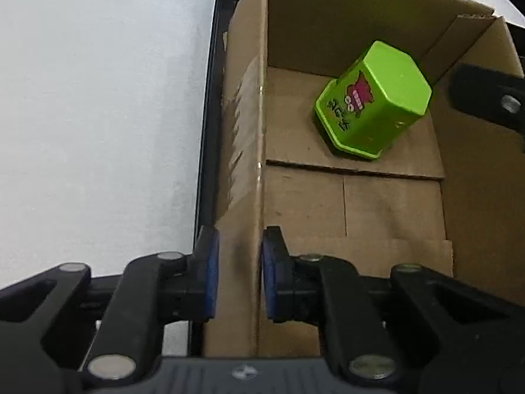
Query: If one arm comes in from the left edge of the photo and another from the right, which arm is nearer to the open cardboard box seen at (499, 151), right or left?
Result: right
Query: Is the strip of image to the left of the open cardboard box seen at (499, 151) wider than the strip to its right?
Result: yes
